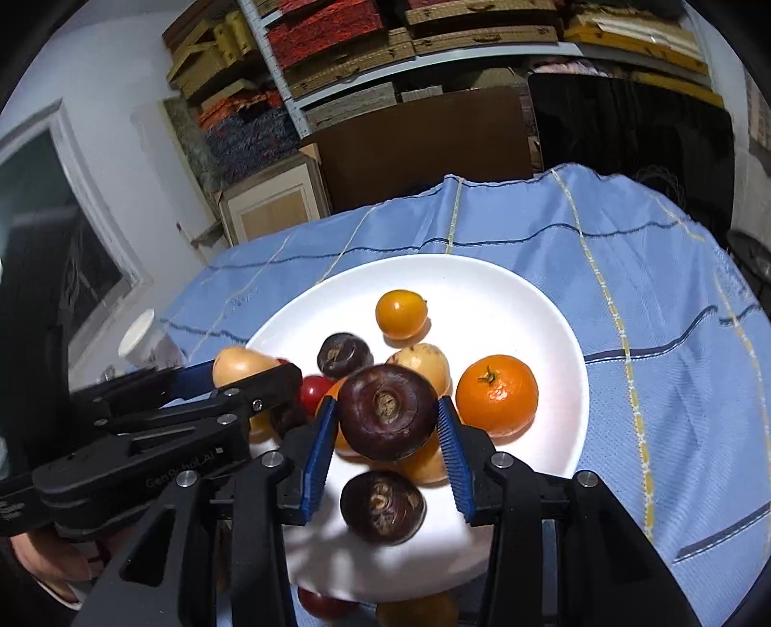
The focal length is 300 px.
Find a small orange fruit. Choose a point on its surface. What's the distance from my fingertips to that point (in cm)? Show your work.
Where the fingertips would meet: pixel (390, 410), depth ≈ 12.9 cm
Small orange fruit: pixel (401, 314), depth ≈ 20.8 cm
Ahead = object depth - fingertip depth = 20.8 - 12.9 = 7.9 cm
Right of the fingertips ≈ 0.9 cm
Down from the fingertips ≈ -4.7 cm
Straight-line distance = sqrt(ahead^2 + right^2 + down^2) = sqrt(7.9^2 + 0.9^2 + (-4.7)^2) = 9.2 cm
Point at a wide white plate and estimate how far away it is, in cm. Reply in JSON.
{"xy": [521, 299], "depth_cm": 19.2}
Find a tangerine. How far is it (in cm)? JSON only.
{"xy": [497, 393], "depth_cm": 13.4}
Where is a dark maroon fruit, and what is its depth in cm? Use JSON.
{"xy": [388, 417], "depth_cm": 11.1}
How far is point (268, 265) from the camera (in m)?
0.453
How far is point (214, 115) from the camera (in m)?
1.044
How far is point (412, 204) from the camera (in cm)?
42.8
